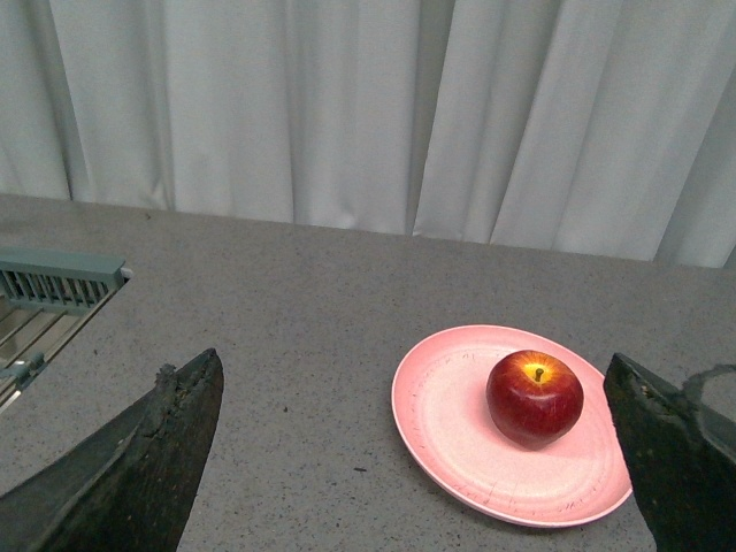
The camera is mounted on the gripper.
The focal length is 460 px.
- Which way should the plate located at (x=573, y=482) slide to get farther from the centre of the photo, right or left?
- Right
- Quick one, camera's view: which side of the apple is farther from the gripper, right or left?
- Right
